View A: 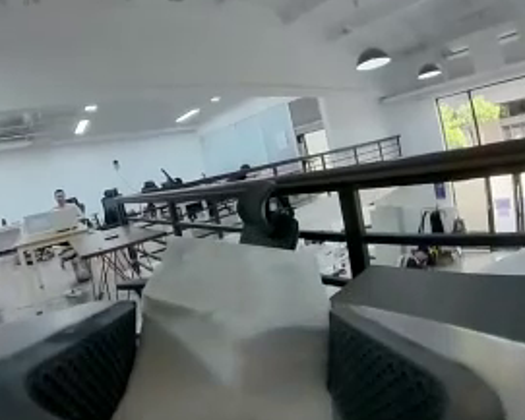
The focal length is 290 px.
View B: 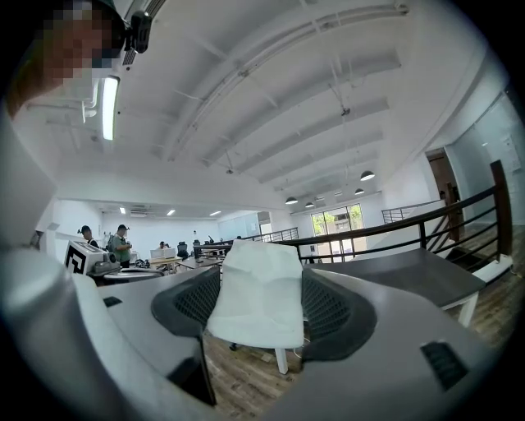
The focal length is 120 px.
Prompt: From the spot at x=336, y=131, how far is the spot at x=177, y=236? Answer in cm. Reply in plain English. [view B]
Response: Somewhere around 930 cm.

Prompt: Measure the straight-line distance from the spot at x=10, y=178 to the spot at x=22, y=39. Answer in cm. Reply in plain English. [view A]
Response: approx 537 cm

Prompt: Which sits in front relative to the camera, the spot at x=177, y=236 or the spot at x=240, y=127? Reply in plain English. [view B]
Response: The nearer one is the spot at x=240, y=127.

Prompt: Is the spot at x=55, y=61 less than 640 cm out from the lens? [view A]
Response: Yes.

